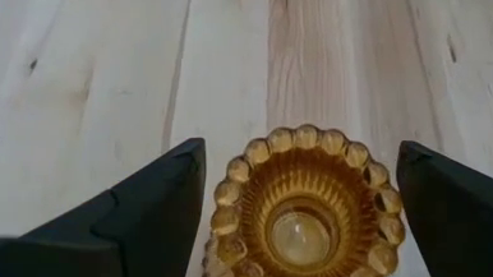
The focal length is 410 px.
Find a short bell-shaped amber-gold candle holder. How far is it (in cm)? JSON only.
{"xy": [307, 238], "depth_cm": 9.4}
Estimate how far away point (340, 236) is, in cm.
9.3
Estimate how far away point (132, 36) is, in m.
0.222
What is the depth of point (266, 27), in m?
0.223
